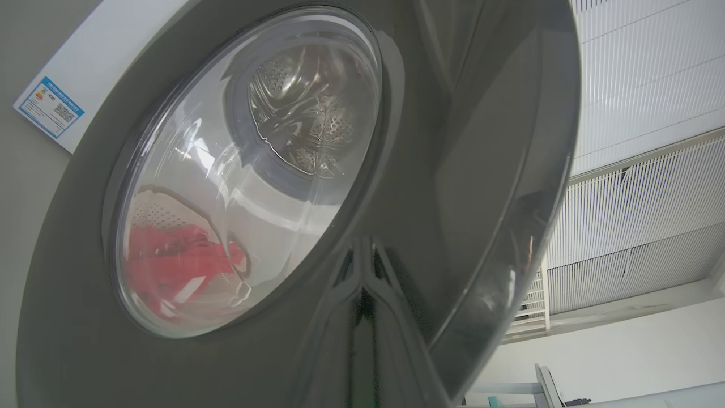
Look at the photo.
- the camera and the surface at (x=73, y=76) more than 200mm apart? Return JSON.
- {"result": true}
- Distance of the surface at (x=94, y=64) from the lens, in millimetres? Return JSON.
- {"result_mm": 382}
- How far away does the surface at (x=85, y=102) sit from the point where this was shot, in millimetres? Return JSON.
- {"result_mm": 419}
